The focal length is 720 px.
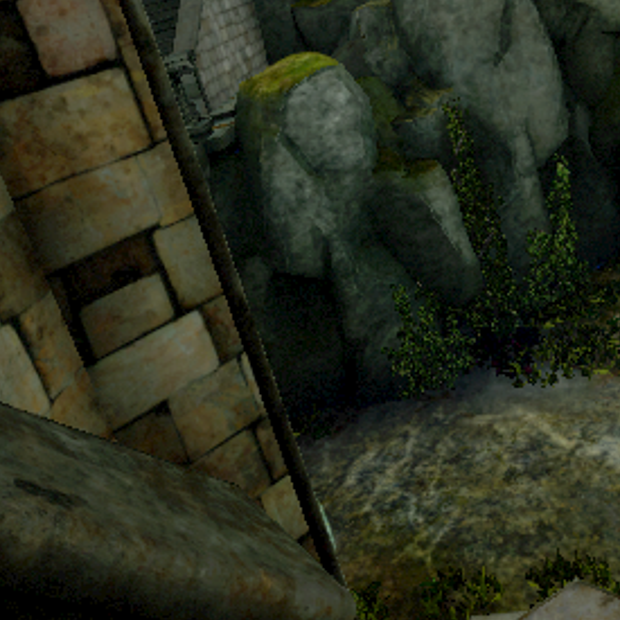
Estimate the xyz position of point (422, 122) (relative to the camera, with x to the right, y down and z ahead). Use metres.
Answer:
(2.34, -3.88, 14.30)

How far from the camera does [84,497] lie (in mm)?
2302

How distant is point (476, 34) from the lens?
14.2m

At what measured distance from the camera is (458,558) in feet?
35.9

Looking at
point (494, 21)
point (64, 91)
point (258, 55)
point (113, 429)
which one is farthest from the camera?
point (258, 55)

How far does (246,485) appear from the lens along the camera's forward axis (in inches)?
189

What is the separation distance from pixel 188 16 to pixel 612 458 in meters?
12.2

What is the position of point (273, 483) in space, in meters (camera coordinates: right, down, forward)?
(-0.20, 1.04, 4.92)

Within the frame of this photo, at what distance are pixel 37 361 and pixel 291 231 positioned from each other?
10058 mm

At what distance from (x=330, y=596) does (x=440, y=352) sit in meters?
12.6

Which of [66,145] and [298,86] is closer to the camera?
[66,145]

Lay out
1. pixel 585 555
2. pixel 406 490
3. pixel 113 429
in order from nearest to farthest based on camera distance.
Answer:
1. pixel 113 429
2. pixel 585 555
3. pixel 406 490

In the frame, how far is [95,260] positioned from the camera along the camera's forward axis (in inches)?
156

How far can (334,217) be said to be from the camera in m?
13.8

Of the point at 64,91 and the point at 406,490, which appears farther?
the point at 406,490

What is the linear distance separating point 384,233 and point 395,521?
529 centimetres

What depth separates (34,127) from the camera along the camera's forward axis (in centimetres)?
362

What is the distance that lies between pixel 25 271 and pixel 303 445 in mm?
11691

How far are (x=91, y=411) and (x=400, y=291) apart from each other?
1074cm

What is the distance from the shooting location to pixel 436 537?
37.6 ft

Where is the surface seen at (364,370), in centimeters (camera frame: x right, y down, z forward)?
(115, 110, 1488)

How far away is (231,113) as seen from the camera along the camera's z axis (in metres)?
15.1

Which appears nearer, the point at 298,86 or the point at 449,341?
the point at 298,86
